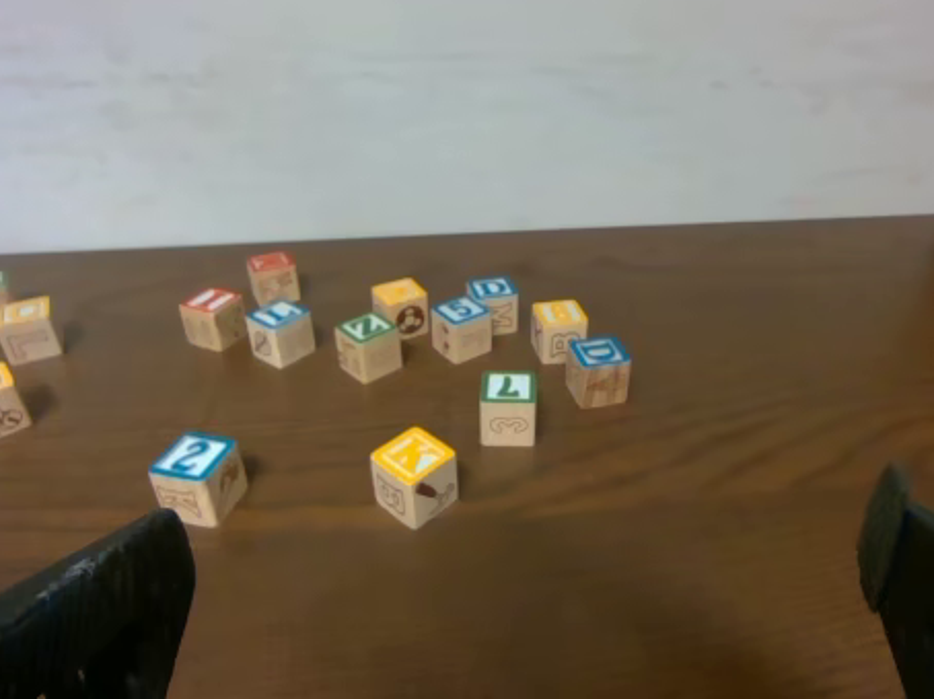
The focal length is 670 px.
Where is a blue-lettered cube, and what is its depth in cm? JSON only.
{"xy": [282, 338], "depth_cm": 42.1}
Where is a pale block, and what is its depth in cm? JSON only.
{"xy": [369, 346], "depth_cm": 40.6}
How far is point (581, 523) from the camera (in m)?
0.322
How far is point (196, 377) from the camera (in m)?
0.422
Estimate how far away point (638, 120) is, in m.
0.591
